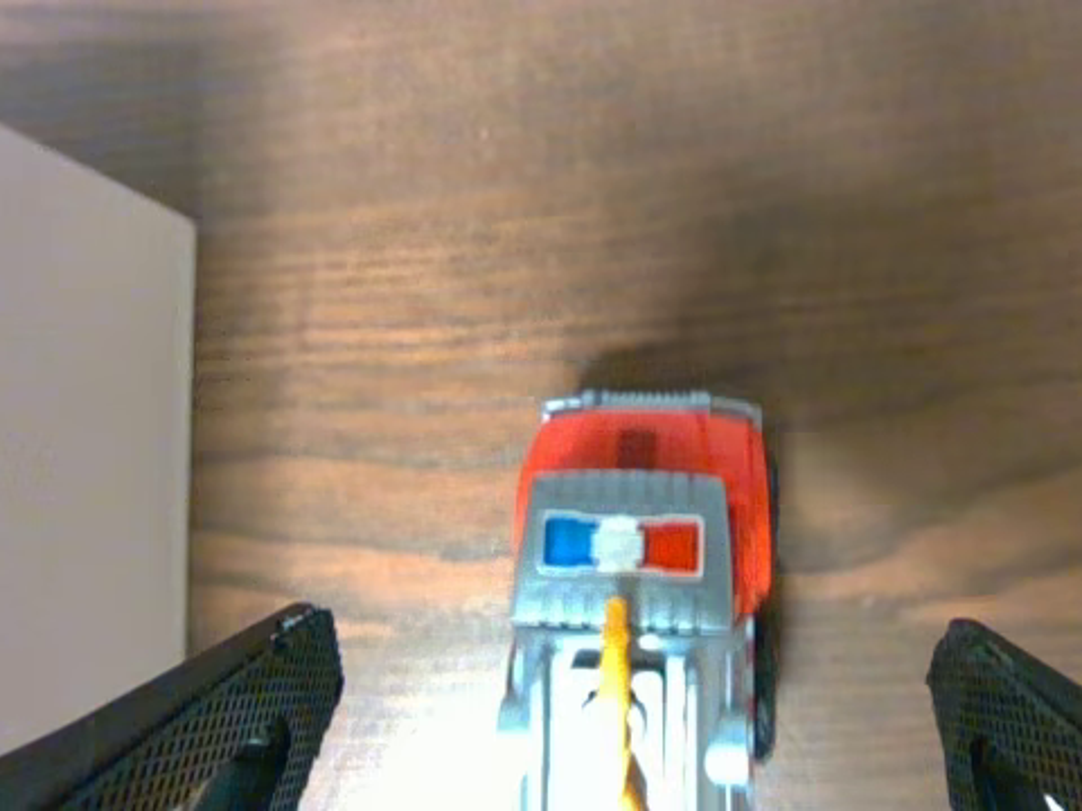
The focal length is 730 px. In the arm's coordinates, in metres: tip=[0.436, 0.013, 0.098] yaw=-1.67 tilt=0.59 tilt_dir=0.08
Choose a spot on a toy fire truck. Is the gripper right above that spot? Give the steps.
Toy fire truck: at (639, 708)
Going straight down, the gripper lands at: (654, 628)
Error right in the picture ≈ -0.004 m
Error up in the picture ≈ -0.013 m
Picture right, in the arm's axes = (cos(yaw), sin(yaw)) = (cos(-1.67), sin(-1.67)) = (-0.099, -0.995)
Picture up, in the arm's axes = (-sin(yaw), cos(yaw)) = (0.995, -0.099)
Move = error right · picture right + error up · picture up = -0.004 · (-0.099, -0.995) + (-0.013) · (0.995, -0.099) = (-0.013, 0.005) m
Goal = tip + move = (0.436, 0.013) + (-0.013, 0.005) = (0.423, 0.018) m
Distance to move = √((-0.013)² + 0.005²) = 0.014 m
Lined up (within 0.02 m)? 0.014 < 0.02, so yes
